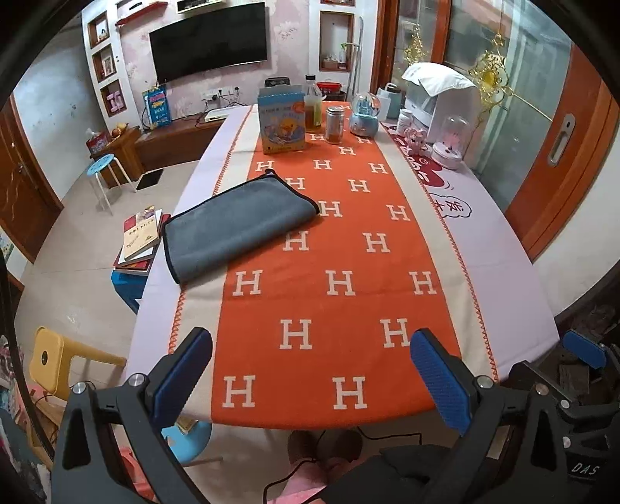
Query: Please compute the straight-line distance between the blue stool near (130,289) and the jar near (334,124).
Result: Estimated: 893 millimeters.
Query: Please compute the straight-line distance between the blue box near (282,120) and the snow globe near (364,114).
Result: Estimated: 288 millimeters.
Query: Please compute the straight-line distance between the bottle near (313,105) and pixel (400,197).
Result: Estimated: 407 millimeters.
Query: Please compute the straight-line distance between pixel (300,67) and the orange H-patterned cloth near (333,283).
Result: Estimated: 2213 millimeters.
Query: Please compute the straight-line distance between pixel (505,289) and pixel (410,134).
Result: Estimated: 517 millimeters.
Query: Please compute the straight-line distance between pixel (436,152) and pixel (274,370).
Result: Estimated: 731 millimeters.
